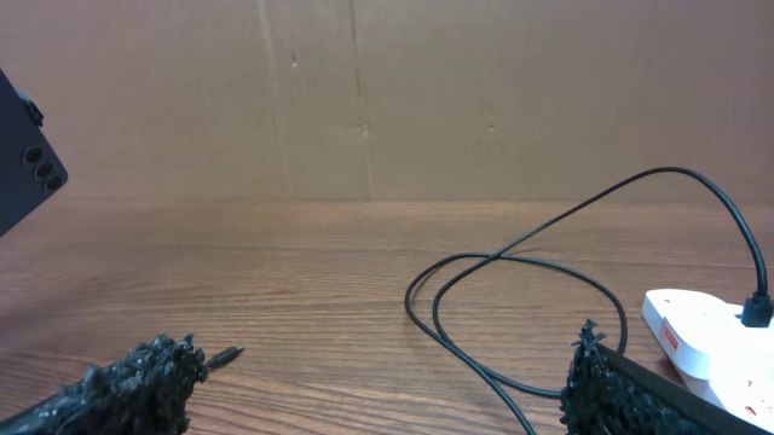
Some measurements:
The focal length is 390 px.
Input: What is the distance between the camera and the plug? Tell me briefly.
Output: It's roughly 258 mm from the lens.
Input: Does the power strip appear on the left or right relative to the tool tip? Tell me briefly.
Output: Right for the power strip.
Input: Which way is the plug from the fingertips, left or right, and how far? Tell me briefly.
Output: Roughly 243 mm to the right.
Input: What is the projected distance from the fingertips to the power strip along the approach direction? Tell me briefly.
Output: 125 mm forward.
